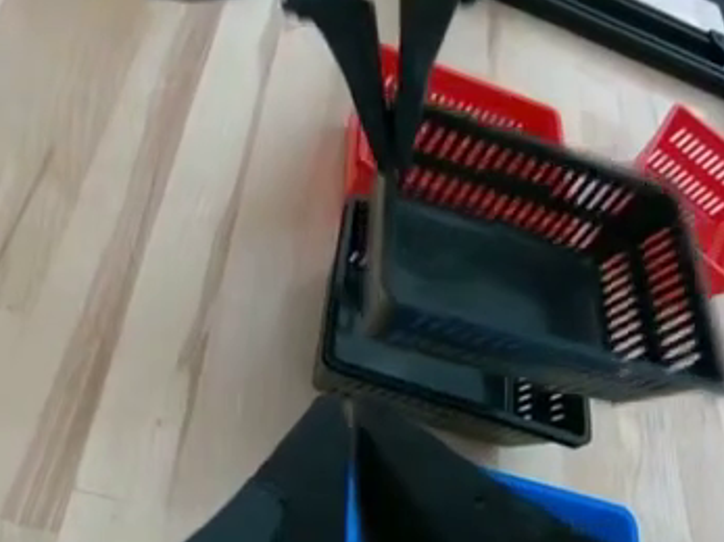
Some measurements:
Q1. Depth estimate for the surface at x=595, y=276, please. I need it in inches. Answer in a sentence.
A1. Seen from the camera, the surface at x=595, y=276 lies at a depth of 14 inches.

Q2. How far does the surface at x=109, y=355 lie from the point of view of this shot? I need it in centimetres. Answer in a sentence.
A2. Measured from the camera, the surface at x=109, y=355 is 34 centimetres away.

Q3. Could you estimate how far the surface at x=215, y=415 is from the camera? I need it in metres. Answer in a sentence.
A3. The estimated depth of the surface at x=215, y=415 from the camera is 0.35 metres.

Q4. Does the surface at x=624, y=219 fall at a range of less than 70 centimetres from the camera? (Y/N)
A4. Y

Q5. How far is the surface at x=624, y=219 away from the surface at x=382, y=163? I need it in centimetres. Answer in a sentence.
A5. The 3D distance between the surface at x=624, y=219 and the surface at x=382, y=163 comes to 14 centimetres.

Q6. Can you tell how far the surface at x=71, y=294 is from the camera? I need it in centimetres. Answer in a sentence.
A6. The surface at x=71, y=294 sits 35 centimetres from the camera.

